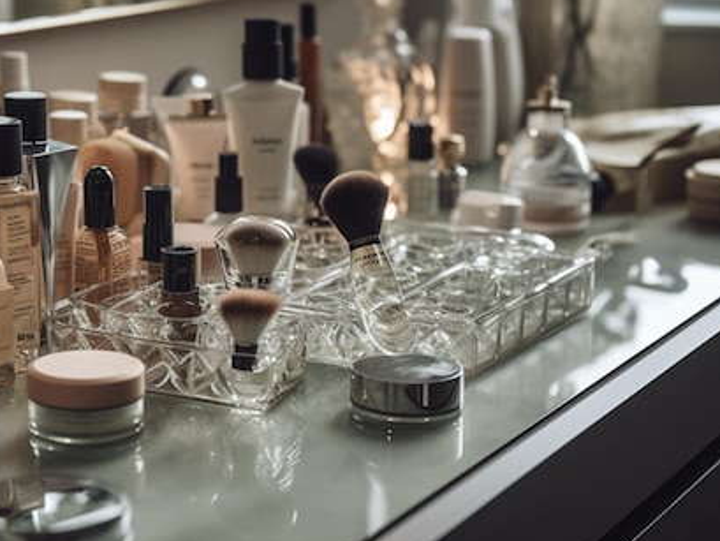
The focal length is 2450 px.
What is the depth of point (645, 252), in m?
1.422
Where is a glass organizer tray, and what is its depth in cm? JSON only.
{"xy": [455, 293], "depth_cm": 123.4}
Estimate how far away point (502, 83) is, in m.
1.713
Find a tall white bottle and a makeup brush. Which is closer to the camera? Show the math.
Tall white bottle: at (264, 122), depth ≈ 137.3 cm
Makeup brush: at (368, 256), depth ≈ 116.2 cm
Compare the depths: 116.2 < 137.3
Answer: makeup brush
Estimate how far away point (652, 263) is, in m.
1.394
